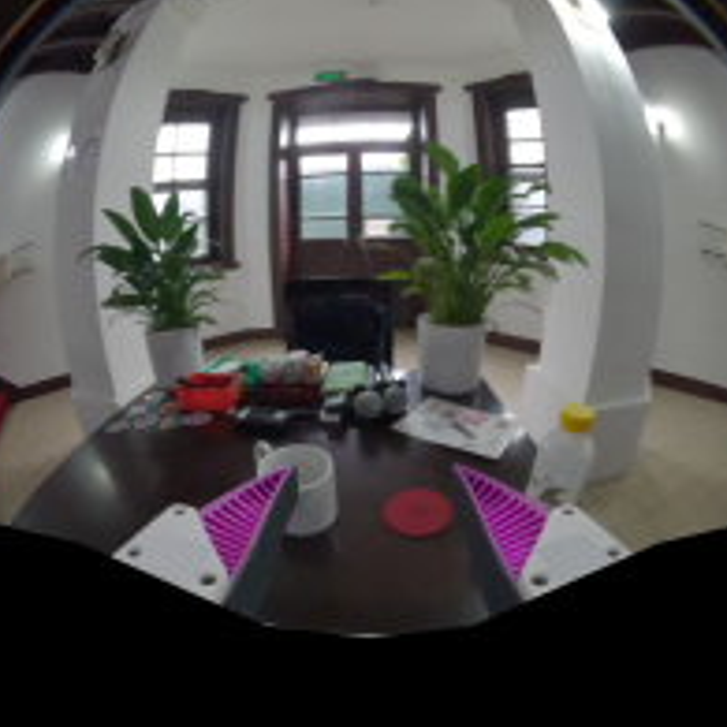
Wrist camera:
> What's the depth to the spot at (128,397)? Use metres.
1.29 m.
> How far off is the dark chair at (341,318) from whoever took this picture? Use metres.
1.14 m.
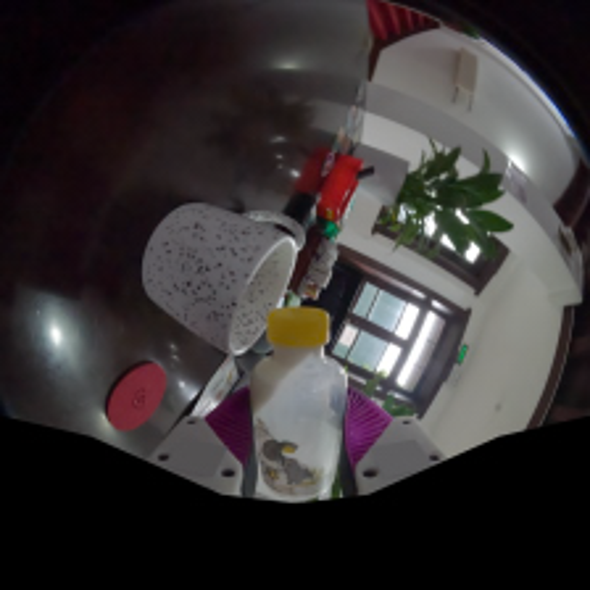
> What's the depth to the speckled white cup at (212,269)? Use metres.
0.11 m.
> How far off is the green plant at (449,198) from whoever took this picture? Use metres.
0.44 m.
